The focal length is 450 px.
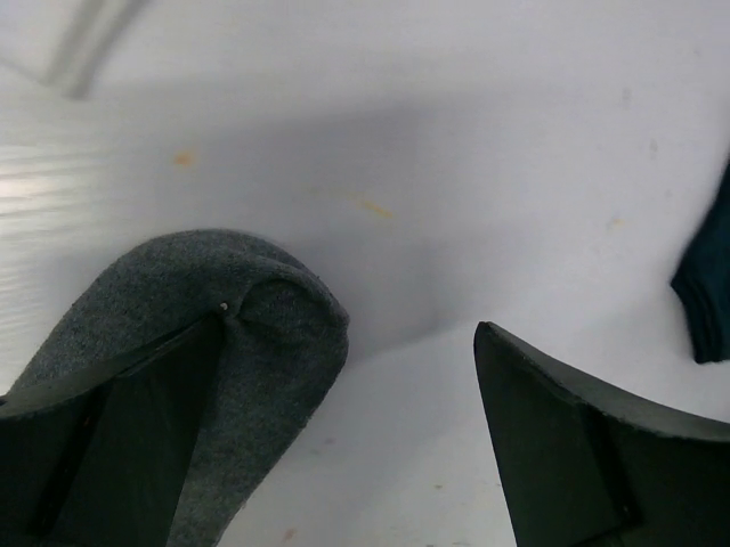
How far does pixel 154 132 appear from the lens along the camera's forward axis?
134mm

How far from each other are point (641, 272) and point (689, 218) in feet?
0.16

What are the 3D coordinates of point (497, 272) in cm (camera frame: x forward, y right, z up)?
(20.2, 6.1, 0.2)

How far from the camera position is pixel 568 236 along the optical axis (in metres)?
0.22

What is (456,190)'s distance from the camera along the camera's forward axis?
0.18 meters

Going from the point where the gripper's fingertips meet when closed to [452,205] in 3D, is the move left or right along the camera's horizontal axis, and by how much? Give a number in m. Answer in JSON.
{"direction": "right", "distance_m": 0.043}

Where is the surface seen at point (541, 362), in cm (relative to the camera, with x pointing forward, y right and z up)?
(10.4, 4.2, -2.0)

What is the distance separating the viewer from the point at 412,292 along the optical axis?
0.18 meters

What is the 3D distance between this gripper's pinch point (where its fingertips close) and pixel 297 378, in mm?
31

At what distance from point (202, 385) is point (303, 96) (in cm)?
10.0

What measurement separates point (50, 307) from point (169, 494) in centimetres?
6.6

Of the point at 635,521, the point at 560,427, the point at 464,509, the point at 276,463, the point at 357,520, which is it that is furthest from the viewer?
the point at 464,509

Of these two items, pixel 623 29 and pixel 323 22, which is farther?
pixel 623 29

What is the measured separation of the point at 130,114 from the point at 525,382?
131 millimetres

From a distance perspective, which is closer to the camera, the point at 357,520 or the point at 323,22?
the point at 323,22

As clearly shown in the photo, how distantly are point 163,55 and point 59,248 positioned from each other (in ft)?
0.21

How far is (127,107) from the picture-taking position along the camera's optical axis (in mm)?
129

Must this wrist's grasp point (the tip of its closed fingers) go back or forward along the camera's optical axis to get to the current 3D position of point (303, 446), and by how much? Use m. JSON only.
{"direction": "forward", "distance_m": 0.026}

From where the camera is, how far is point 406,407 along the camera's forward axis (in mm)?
193

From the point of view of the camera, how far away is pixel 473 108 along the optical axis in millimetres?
180

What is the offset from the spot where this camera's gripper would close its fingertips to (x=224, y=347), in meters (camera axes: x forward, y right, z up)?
(0.004, -0.042, -0.007)

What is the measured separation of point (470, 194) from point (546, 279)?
0.210 ft

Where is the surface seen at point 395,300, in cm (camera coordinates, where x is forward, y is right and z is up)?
(18.0, 1.3, -1.0)

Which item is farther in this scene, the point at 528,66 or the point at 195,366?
the point at 528,66

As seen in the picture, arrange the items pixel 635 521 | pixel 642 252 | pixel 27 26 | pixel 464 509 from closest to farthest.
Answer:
pixel 635 521, pixel 27 26, pixel 464 509, pixel 642 252

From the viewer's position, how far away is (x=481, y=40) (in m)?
0.18

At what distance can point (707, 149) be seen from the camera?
25.3 centimetres
